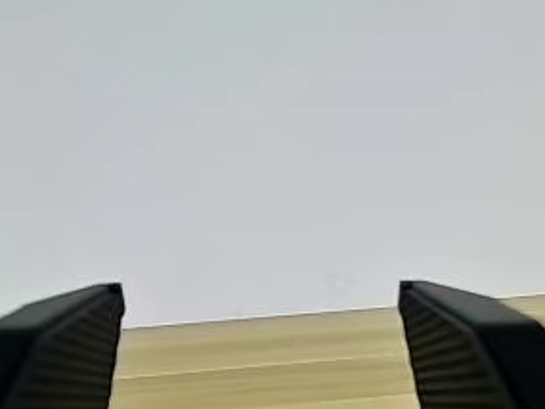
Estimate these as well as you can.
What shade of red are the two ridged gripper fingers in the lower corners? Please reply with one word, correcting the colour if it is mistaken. Black
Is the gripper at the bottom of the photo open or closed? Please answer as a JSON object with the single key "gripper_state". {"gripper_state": "open"}
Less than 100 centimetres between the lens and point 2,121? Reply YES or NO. YES.
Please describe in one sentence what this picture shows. The picture shows a plain, pale surface above a light-brown surface resembling wooden planks, with a ridged gripper finger at each lower corner.
